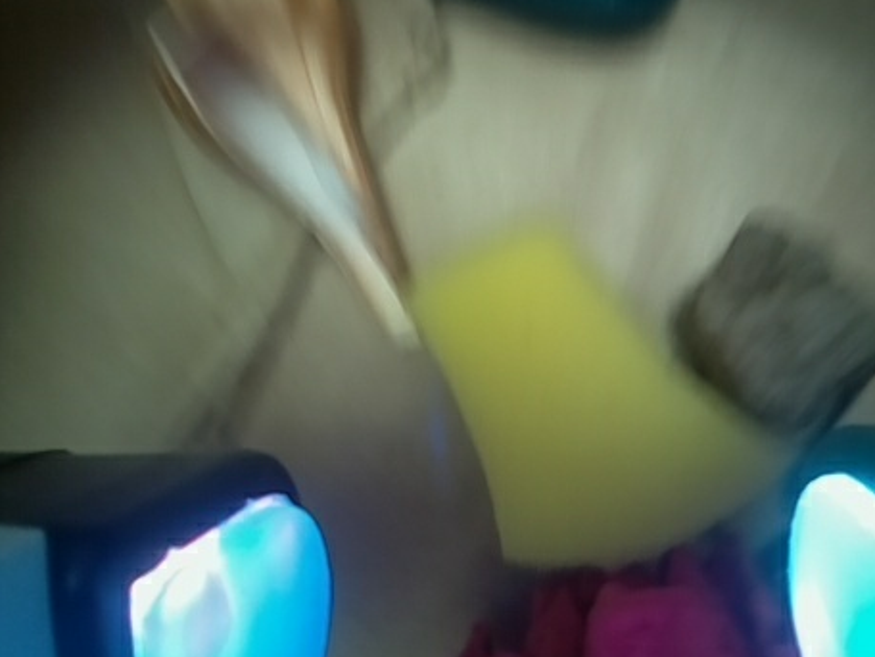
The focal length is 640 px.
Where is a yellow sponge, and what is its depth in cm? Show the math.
Location: (613, 458)
Edges: (519, 234), (667, 547)
Span in the image = sqrt((667 - 519)^2 + (547 - 234)^2) = 346 px
True span ≈ 5.0 cm
Distance from the camera = focal length * true span / span in the image = 640 * 5.0 / 346 = 9.2 cm
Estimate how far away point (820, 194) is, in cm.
12.2
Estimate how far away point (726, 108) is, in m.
0.121
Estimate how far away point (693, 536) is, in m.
0.091
